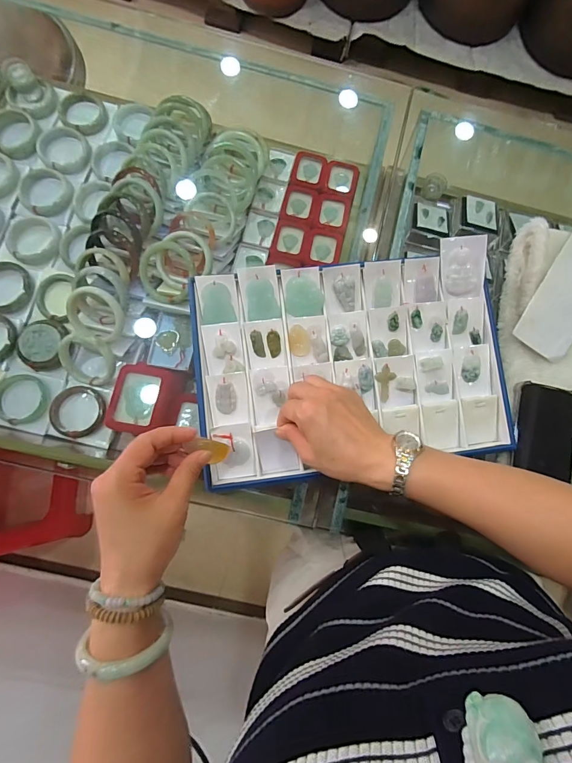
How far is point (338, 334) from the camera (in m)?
0.418
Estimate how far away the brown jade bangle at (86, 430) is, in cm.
49.6
